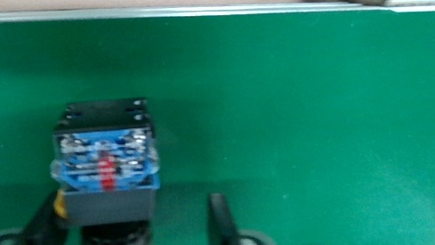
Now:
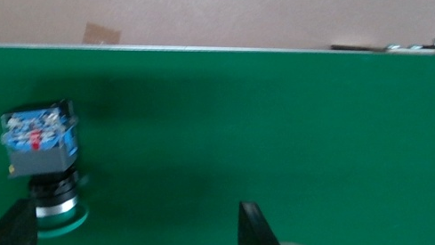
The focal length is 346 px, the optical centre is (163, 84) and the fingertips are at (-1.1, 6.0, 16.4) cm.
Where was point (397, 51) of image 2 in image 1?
[399, 3]
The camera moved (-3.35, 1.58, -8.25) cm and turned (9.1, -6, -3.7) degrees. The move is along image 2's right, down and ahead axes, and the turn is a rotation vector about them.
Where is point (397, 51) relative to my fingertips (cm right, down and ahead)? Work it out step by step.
Match in image 1: (399, 3)
Lens distortion: small
With the camera's turn undone = (399, 3) rotated by (-9.1, 6, 3.7) degrees = (454, 72)
Shift in x = 454 - 397 = 57 px
Pixels from centre = 454 - 163 = 291 px
Depth = (focal length * move right - pixels from centre * move ahead) / shift = (346 * (-3.35) - 291 * (-8.25)) / 57 = (-1159.1 - (-2400.75)) / 57 = 1241.65 / 57 = 21.8 cm
Right of the camera ~ 14.9 cm
Down from the camera ~ -2.1 cm
Offset = (right, down, depth) - fingertips = (14.9, -2.1, 21.8) - (-1.1, 6.0, 16.4) = (16.0, -8.1, 5.4) cm
If I closed now, would that point be between the fingertips? no
